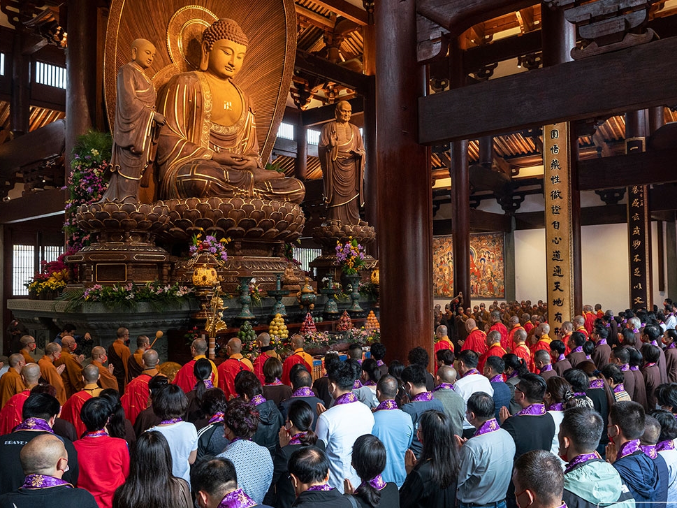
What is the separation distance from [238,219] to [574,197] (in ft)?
17.4

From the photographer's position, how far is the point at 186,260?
9.20 metres

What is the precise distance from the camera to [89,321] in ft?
26.6

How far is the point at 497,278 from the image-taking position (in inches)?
823

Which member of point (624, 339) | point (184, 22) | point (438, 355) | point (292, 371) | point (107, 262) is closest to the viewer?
point (292, 371)

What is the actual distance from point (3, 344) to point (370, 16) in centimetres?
1046

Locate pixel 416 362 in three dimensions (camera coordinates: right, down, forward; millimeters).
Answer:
(587, 817, 4651)

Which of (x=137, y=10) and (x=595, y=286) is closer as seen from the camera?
(x=137, y=10)

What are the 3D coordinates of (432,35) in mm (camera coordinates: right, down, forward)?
(904, -2105, 5939)

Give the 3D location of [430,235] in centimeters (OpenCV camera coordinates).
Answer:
(94, -19, 632)

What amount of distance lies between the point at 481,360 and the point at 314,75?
9.07 metres

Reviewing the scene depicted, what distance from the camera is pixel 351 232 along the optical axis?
11638mm

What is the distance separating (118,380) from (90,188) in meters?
3.81

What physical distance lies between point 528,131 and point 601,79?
13.4 meters

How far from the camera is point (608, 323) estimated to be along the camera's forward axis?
968cm

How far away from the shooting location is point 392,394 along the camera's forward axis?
3495 mm

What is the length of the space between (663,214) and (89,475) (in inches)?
741

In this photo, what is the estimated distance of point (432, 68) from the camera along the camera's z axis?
14.7 meters

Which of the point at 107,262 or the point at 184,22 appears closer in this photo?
the point at 107,262

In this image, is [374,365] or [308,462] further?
[374,365]

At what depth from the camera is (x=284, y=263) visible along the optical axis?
10.2 m

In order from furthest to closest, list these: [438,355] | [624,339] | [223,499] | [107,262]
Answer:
[107,262]
[624,339]
[438,355]
[223,499]

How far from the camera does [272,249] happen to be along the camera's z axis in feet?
34.3
